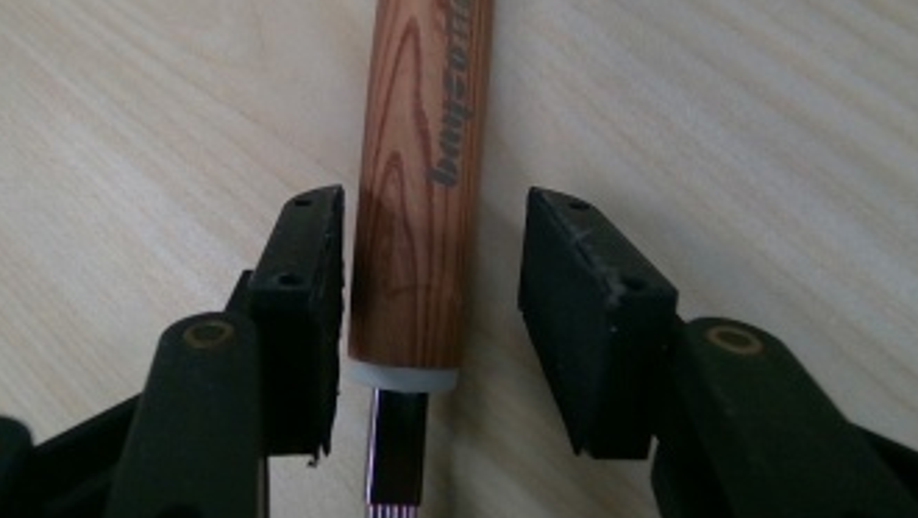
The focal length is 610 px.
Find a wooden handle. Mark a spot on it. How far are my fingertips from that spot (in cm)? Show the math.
Where the fingertips would meet: at (422, 236), depth ≈ 11.2 cm
Wooden handle: at (429, 51), depth ≈ 11.2 cm
Forward = object depth - fingertip depth = 11.2 - 11.2 = 0.0 cm
Right of the fingertips ≈ 0.1 cm
Down from the fingertips ≈ -3.4 cm
Total distance = √(forward² + right² + down²) = √(0.0² + 0.1² + (-3.4)²) = 3.4 cm
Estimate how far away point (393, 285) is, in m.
0.095
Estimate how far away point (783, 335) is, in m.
0.113
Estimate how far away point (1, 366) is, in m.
0.140
